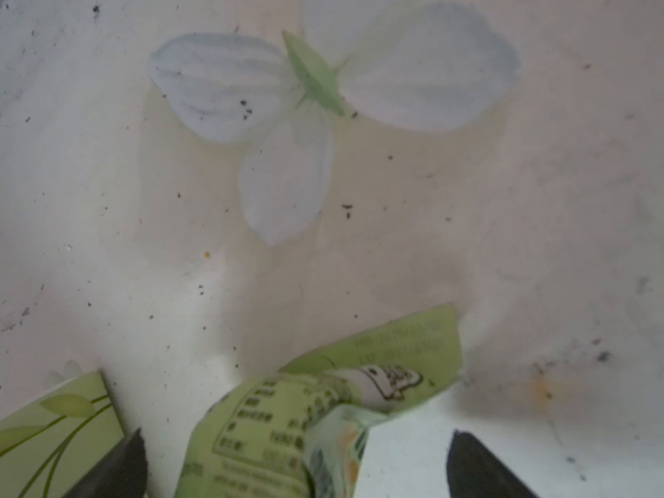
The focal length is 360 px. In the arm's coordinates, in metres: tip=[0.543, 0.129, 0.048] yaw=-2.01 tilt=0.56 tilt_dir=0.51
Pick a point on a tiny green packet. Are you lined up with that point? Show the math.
Tiny green packet: at (276, 454)
Where the gripper would land: (292, 455)
Gap right in the picture ≈ 0.008 m, ignoring height (the point only appears left of the landing spot because of the viewpoint)
Gap up in the picture ≈ 0.017 m
Picture right, in the arm's axes = (cos(yaw), sin(yaw)) = (cos(-2.01), sin(-2.01)) = (-0.425, -0.905)
Picture up, in the arm's axes = (-sin(yaw), cos(yaw)) = (0.905, -0.425)
Move = gap right * picture right + gap up * picture up = 0.008 * (-0.425, -0.905) + 0.017 * (0.905, -0.425) = (0.012, -0.014) m
Target = tip + move = (0.543, 0.129) + (0.012, -0.014) = (0.555, 0.115) m
Length of the move = sqrt(0.012^2 + (-0.014)^2) = 0.018 m
Lined up (within 0.02 m)? 0.018 < 0.02, so yes
